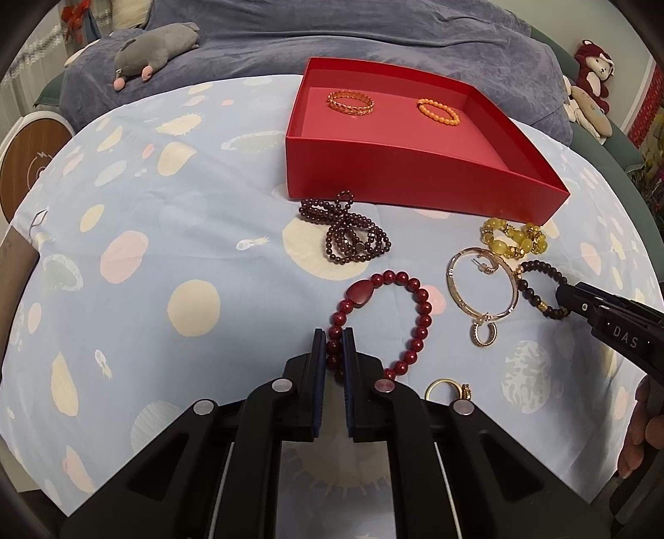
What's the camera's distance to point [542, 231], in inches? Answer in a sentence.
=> The estimated depth of point [542, 231] from the camera is 7.4 inches.
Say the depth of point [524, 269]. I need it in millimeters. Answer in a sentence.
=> The distance from the camera to point [524, 269] is 160 millimeters.
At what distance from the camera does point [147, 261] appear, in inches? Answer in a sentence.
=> From where the picture was taken, point [147, 261] is about 5.5 inches away.
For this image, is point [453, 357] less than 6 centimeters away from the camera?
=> No.
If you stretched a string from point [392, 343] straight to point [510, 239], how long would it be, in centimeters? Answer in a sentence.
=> The straight-line distance between point [392, 343] and point [510, 239] is 14.0 centimeters.
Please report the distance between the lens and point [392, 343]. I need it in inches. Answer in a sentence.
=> From the lens, point [392, 343] is about 5.0 inches away.
